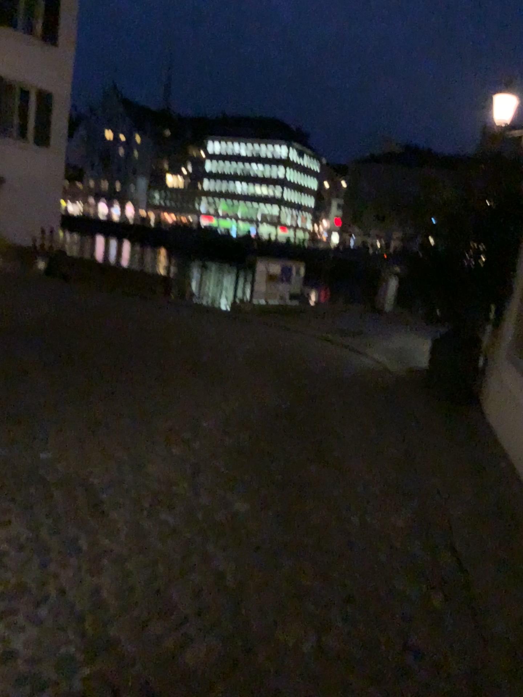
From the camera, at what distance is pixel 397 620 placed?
229cm

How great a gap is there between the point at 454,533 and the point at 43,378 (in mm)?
3500

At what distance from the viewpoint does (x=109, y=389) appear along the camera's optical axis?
16.4 feet

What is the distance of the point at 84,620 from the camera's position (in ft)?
6.55

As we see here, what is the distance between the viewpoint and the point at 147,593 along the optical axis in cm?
220

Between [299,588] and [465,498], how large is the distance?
5.76 ft

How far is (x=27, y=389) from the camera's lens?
4578mm

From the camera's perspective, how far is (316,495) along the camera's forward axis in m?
3.41

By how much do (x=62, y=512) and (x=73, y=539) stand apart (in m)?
0.26

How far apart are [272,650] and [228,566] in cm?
53

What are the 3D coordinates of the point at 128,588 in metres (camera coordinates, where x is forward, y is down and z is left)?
(2.21, 0.94, 0.50)

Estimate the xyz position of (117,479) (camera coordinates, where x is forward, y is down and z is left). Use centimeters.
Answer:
(319, 76, 78)

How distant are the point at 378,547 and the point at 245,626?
3.34 feet

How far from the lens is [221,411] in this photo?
4.90 metres

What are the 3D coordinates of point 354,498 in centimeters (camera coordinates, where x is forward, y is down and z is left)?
(346, 94, -56)

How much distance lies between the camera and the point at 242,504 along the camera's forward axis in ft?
10.3

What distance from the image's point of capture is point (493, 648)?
2227 millimetres
